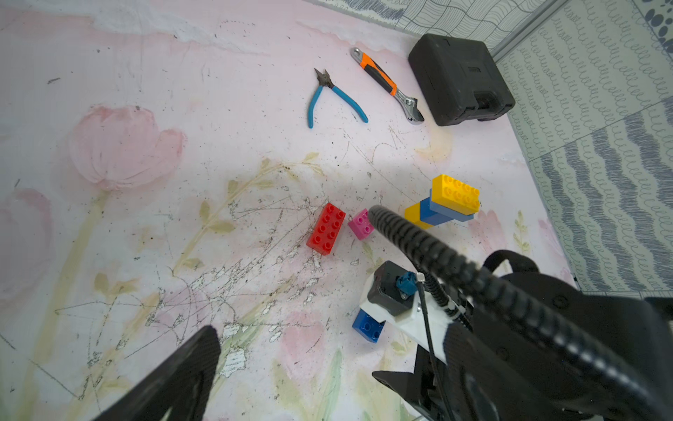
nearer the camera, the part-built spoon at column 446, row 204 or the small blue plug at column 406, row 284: small blue plug
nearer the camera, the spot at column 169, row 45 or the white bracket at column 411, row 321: white bracket at column 411, row 321
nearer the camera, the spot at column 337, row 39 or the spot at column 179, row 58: spot at column 179, row 58
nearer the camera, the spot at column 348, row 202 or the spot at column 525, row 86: spot at column 348, row 202
